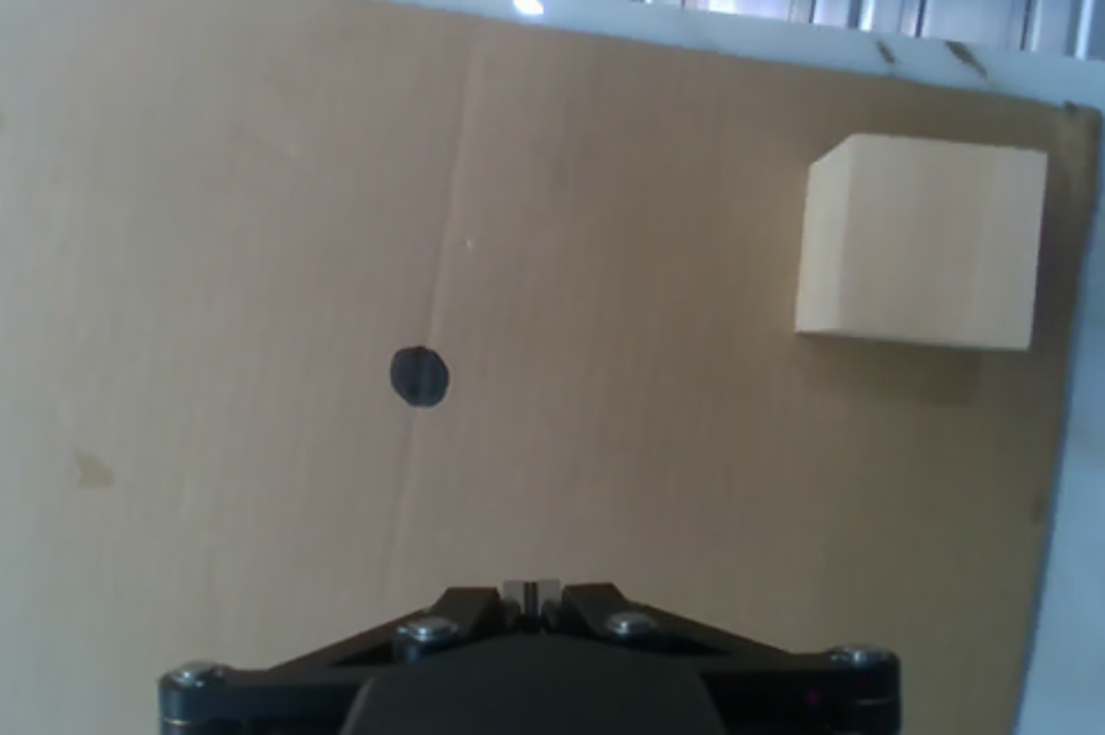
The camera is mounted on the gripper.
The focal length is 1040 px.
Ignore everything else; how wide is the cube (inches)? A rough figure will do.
Approx. 3 inches.
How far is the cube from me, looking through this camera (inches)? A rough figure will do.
Approx. 12 inches.
